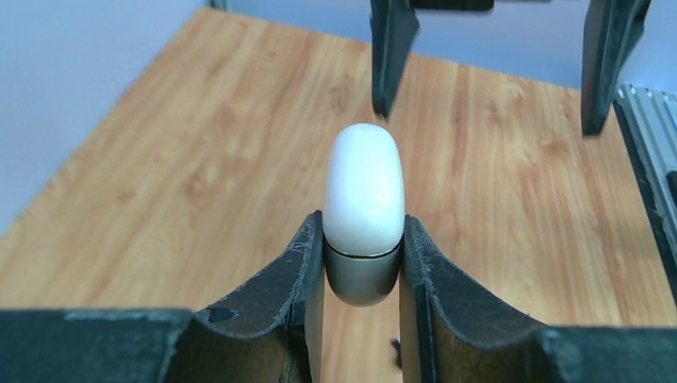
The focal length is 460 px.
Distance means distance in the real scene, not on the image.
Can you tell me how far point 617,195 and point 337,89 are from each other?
41.3 centimetres

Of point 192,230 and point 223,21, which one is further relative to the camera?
point 223,21

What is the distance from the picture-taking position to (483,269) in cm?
49.9

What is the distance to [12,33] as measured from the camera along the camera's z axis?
429 millimetres

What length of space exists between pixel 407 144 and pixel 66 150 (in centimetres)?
40.7

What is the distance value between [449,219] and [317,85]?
28.3 centimetres

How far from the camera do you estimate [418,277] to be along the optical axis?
99mm

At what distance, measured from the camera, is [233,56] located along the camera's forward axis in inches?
27.34

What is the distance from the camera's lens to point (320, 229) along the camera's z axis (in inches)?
5.10

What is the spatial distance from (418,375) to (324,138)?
1.709 feet

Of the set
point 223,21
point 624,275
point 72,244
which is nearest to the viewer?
point 72,244

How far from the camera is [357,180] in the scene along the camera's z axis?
123 millimetres

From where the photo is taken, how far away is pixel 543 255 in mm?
517

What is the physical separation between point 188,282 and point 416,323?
0.399m

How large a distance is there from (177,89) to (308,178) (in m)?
0.232

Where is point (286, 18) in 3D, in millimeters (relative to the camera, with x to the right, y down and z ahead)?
(-90, -307, 809)

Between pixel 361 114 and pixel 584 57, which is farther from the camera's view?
pixel 361 114

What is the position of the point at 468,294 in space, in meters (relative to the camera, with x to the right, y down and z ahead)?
(0.025, 0.019, 0.087)

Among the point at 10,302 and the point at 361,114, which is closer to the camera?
the point at 10,302

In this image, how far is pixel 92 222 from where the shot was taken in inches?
19.33

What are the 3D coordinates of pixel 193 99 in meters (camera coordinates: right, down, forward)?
(-0.193, -0.124, 0.625)

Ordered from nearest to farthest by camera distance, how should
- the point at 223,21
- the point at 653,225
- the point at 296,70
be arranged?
the point at 653,225 → the point at 296,70 → the point at 223,21

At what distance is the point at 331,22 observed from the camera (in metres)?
0.793
